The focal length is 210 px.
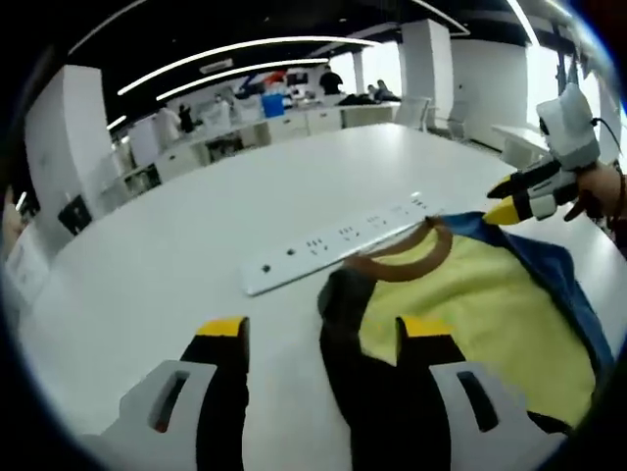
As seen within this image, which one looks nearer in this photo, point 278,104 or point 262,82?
point 278,104

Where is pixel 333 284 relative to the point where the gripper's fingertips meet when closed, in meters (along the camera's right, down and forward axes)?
(0.013, -0.006, 0.051)

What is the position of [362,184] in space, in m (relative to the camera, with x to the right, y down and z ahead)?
(0.073, -0.081, 0.352)

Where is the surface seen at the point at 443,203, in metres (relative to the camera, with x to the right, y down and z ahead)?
(0.190, -0.044, 0.283)

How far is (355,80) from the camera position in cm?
468.6

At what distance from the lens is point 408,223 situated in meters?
0.25

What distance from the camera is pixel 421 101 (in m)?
1.79

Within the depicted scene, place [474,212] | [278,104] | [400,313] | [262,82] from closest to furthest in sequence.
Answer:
[400,313] → [474,212] → [278,104] → [262,82]

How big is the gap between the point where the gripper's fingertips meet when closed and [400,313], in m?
0.07

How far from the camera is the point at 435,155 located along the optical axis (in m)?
0.47

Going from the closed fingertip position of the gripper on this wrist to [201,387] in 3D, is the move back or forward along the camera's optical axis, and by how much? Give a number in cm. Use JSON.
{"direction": "back", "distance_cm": 7.7}

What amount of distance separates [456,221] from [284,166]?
386 millimetres

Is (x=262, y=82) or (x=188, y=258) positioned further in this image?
(x=262, y=82)

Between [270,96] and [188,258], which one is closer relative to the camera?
[188,258]

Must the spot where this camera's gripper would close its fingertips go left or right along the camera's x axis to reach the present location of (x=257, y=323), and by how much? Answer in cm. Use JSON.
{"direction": "left", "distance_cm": 5.4}

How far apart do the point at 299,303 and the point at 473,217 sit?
0.829ft

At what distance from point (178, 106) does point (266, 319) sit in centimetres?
661.7

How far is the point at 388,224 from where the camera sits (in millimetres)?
256

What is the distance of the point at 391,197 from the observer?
309 mm

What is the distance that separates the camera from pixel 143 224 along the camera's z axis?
1.156 ft

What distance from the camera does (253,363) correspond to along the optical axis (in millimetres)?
135

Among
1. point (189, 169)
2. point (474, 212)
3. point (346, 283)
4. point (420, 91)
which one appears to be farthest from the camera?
point (420, 91)

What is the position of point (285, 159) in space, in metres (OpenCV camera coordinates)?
(-0.093, -0.189, 0.517)

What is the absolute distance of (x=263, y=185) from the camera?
1.296 ft

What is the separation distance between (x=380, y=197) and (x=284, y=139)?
183.1 cm

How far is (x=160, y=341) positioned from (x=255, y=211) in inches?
9.29

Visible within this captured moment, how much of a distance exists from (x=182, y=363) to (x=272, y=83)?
247.71 inches
